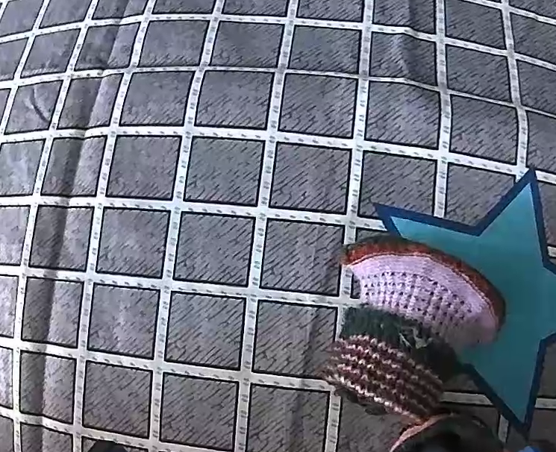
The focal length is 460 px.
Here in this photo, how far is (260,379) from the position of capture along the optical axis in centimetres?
20.0

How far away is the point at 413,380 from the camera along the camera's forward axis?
150 millimetres

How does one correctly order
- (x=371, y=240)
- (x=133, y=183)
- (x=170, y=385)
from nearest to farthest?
(x=371, y=240)
(x=170, y=385)
(x=133, y=183)

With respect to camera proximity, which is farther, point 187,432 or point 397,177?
point 397,177

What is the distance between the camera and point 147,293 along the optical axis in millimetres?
214

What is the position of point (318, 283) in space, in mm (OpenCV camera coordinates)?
(18, 26, 208)

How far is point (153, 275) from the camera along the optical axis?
0.707 ft

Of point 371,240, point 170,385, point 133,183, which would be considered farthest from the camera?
point 133,183

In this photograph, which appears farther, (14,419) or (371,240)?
(14,419)

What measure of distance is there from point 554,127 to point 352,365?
172 millimetres

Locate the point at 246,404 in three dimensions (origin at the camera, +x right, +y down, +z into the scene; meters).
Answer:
(-0.015, 0.081, 0.198)

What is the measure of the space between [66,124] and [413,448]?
240mm

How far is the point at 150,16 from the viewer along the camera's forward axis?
0.25 m

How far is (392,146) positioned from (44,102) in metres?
0.20

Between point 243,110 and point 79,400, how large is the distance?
0.17 meters

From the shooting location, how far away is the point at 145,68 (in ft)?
0.79

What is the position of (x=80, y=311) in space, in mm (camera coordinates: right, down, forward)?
(-101, 39, 214)

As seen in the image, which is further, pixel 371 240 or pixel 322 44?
pixel 322 44

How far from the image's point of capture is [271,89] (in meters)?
0.23

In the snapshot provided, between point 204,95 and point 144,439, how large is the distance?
175 mm

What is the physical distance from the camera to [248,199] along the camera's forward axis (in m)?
0.22

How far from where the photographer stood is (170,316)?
210mm

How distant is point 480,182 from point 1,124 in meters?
0.28
